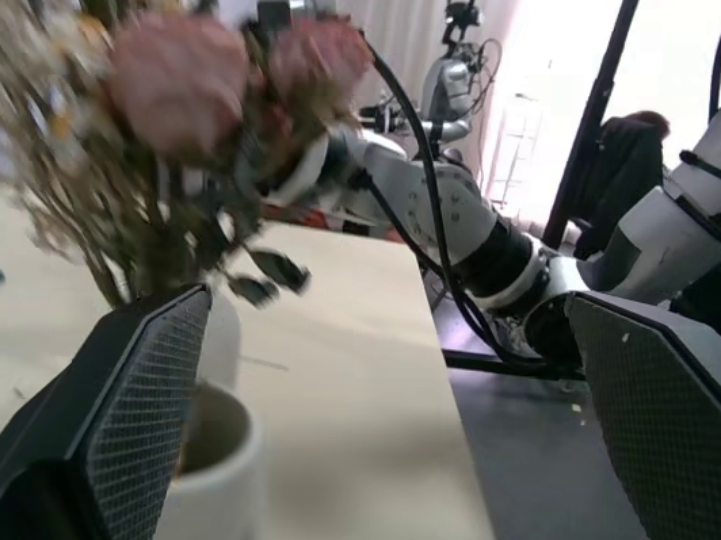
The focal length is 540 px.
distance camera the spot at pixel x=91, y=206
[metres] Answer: 0.162m
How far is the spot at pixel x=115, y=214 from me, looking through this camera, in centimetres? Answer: 16.2cm
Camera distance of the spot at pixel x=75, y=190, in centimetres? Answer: 15.9cm
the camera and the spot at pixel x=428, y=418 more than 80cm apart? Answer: no
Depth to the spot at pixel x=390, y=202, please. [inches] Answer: 14.6in
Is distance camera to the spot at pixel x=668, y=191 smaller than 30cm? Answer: no
